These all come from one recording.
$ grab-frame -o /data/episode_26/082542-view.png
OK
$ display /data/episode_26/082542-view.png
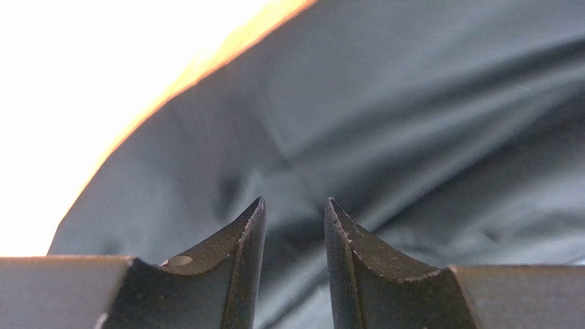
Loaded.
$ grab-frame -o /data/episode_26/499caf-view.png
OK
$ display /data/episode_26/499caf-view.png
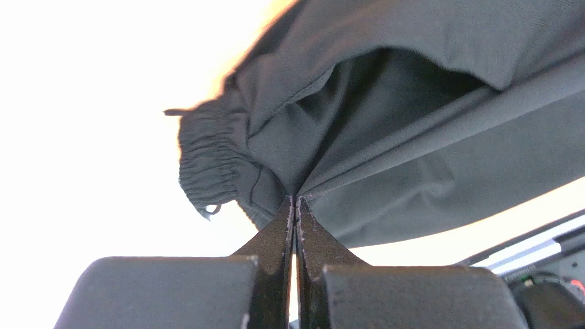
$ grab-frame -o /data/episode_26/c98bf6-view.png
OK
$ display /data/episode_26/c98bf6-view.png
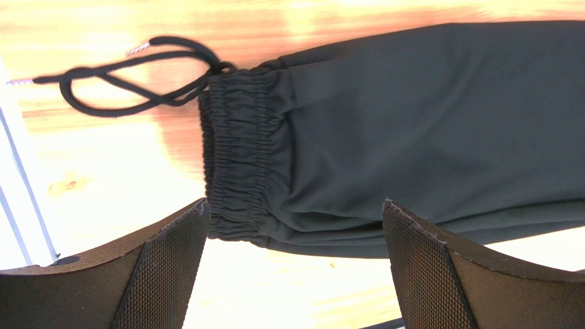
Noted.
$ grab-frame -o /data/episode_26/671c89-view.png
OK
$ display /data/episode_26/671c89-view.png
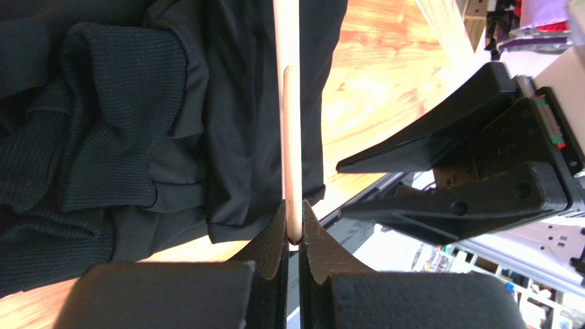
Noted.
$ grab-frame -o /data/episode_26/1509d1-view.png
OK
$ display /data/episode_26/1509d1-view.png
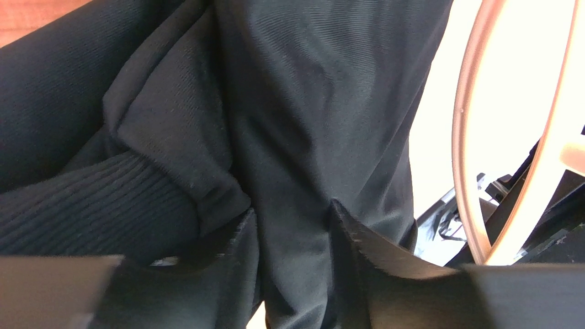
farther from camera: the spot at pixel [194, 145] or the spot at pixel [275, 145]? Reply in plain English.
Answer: Farther: the spot at pixel [275, 145]
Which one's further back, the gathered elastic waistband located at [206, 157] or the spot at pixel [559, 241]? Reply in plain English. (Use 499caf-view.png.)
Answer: The spot at pixel [559, 241] is the farther one.
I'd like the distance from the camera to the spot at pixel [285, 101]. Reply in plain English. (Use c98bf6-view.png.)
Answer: It's 213 millimeters away.
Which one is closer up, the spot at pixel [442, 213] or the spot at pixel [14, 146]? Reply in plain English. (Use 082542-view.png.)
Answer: That's the spot at pixel [14, 146].
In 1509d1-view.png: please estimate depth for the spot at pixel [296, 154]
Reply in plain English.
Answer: Its depth is about 122 millimeters.
